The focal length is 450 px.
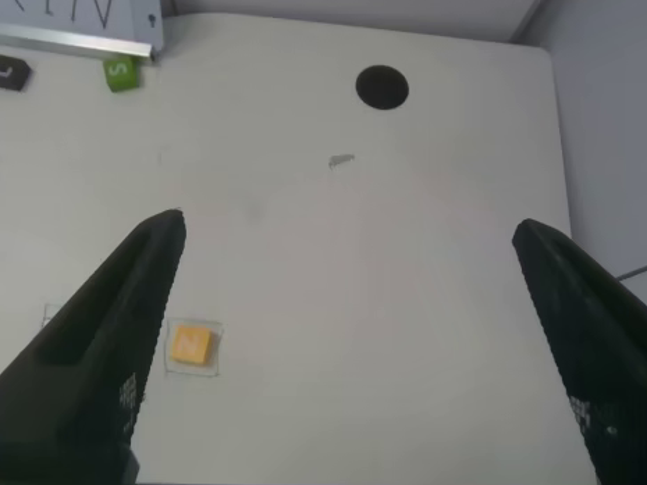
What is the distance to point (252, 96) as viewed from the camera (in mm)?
485

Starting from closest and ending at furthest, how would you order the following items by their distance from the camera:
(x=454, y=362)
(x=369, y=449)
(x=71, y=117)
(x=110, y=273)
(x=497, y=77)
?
(x=110, y=273), (x=369, y=449), (x=454, y=362), (x=71, y=117), (x=497, y=77)

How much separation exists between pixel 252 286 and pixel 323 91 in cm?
22.9

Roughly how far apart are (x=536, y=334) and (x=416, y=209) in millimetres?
164

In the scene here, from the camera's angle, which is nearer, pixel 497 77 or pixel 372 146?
pixel 372 146

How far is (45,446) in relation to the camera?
6.1 cm

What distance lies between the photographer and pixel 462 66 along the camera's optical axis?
20.51 inches

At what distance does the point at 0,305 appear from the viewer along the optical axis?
39.5 centimetres

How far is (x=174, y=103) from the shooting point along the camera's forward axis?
1.555 feet

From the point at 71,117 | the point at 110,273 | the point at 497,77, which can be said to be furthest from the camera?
the point at 497,77

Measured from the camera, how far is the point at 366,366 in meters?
0.41

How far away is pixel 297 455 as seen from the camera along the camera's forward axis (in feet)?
1.24

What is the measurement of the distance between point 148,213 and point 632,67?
46.5 cm

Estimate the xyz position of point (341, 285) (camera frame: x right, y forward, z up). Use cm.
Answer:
(1.7, 42.7, -4.1)

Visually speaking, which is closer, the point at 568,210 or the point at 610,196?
the point at 610,196

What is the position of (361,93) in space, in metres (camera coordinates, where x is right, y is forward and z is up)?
(0.041, 0.497, 0.163)

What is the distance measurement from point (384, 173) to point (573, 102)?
0.727 ft

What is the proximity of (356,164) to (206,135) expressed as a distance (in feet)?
0.52

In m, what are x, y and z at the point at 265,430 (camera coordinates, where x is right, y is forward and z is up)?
(-0.050, 0.382, -0.161)

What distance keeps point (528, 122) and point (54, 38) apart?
0.52m

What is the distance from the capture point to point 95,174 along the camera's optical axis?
0.44 m

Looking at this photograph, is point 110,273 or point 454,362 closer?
point 110,273

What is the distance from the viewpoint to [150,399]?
0.38 metres
